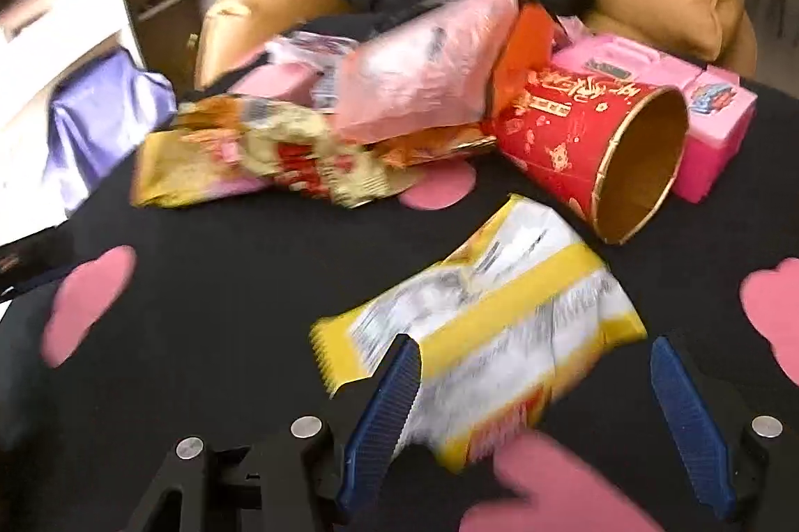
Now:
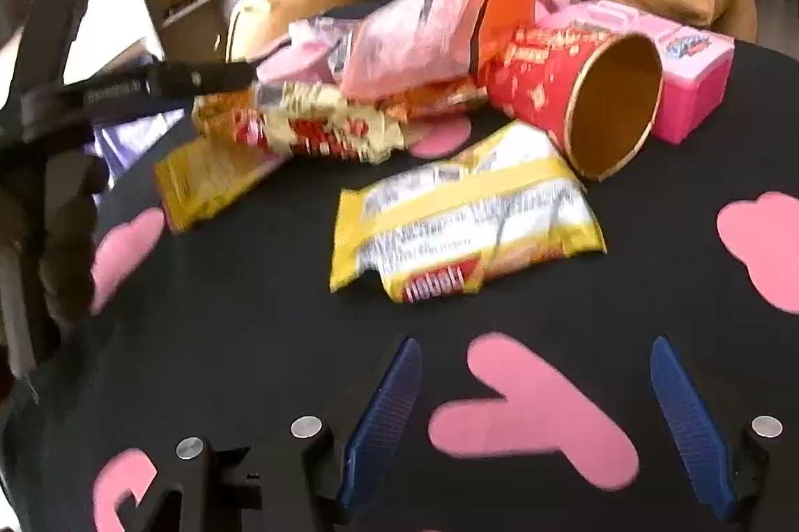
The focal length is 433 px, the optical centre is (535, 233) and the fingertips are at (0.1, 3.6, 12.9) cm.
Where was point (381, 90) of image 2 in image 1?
[380, 134]
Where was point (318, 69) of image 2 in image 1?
[303, 97]
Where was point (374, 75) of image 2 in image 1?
[373, 117]
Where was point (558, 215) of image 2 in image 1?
[602, 314]
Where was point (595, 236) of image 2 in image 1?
[638, 323]
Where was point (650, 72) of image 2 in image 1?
[675, 126]
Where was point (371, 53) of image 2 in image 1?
[371, 92]
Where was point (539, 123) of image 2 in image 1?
[560, 187]
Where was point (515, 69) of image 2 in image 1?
[530, 120]
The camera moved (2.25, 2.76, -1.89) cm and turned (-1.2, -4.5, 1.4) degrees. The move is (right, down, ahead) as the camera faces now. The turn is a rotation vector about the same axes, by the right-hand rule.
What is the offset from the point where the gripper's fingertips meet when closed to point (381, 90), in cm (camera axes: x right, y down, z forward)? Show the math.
Same point in image 1: (380, 134)
Lens distortion: too large to triangulate
Estimated depth ~ 21.1 cm
Right of the camera ~ -8.2 cm
Down from the camera ~ -7.6 cm
Offset = (right, down, depth) - fingertips = (-8.2, -7.6, 21.1) - (0.1, 3.6, 12.9) = (-8.3, -11.2, 8.2) cm
If I closed now, would that point be between the fingertips? no
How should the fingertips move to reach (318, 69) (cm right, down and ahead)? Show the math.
Same point in image 1: (303, 97)
Lens distortion: too large to triangulate
Estimated depth ~ 27.0 cm
Right of the camera ~ -15.7 cm
Down from the camera ~ -11.9 cm
Offset = (right, down, depth) - fingertips = (-15.7, -11.9, 27.0) - (0.1, 3.6, 12.9) = (-15.8, -15.5, 14.1) cm
If I closed now, would that point be between the fingertips? no
